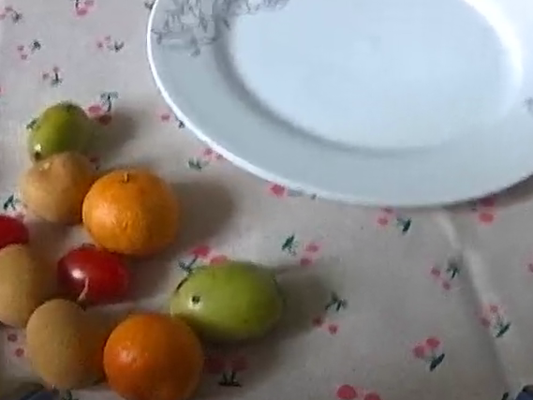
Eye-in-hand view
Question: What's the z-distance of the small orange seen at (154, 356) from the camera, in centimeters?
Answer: 20.4

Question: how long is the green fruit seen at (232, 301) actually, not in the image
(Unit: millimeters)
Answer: 36

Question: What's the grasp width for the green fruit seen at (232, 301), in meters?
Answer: 0.026

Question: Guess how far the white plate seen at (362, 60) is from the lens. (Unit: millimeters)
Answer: 313

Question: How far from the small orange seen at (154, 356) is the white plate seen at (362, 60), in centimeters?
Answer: 17.6

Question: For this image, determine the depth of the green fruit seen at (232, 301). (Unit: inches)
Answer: 8.6

